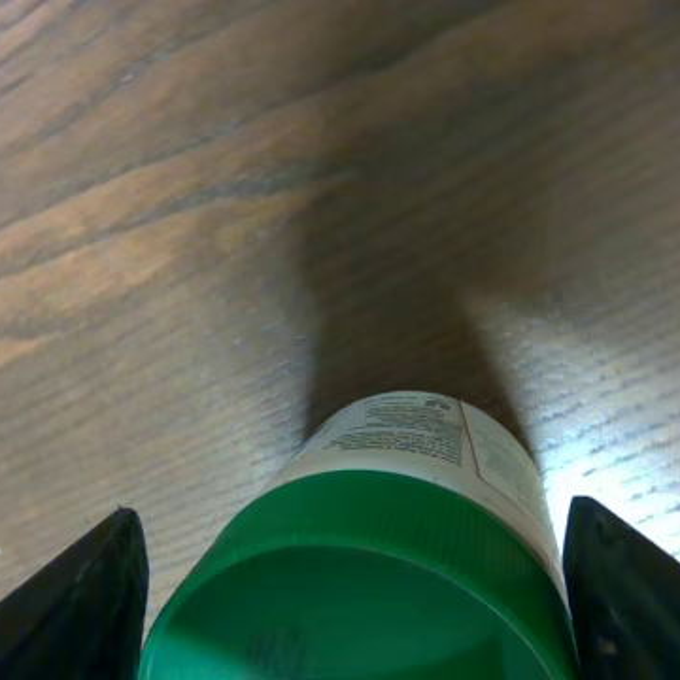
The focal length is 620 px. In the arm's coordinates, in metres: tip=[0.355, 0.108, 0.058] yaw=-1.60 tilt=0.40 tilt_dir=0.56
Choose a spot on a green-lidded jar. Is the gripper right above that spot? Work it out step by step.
Green-lidded jar: pixel (412, 499)
Spot straight below the gripper: (406, 443)
Gap right in the image ≈ 0.011 m
Gap up in the image ≈ 0.012 m (measured parallel to the ground, though from here the point appears below the landing spot)
Image right, in the arm's axes = (cos(yaw), sin(yaw)) = (cos(-1.60), sin(-1.60)) = (-0.029, -1.000)
Image up, in the arm's axes = (-sin(yaw), cos(yaw)) = (1.000, -0.029)
Move = gap right × image right + gap up × image up = 0.011 × (-0.029, -1.000) + 0.012 × (1.000, -0.029) = (0.012, -0.011) m
New position = tip + move = (0.355, 0.108) + (0.012, -0.011) = (0.367, 0.097) m
Length of the move = √(0.012² + (-0.011)²) = 0.016 m
Lined up (within 0.02 m)? 0.016 < 0.02, so yes
